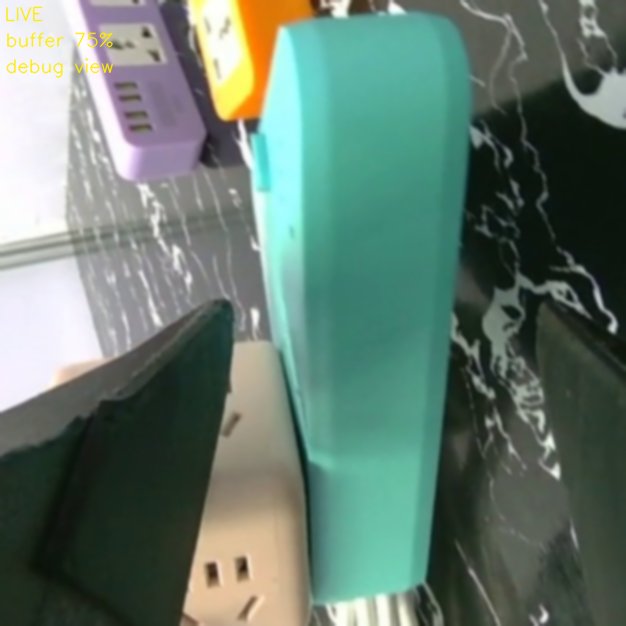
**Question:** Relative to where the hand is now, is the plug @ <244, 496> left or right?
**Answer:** Left

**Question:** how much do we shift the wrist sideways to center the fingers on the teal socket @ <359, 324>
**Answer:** Left by 4mm

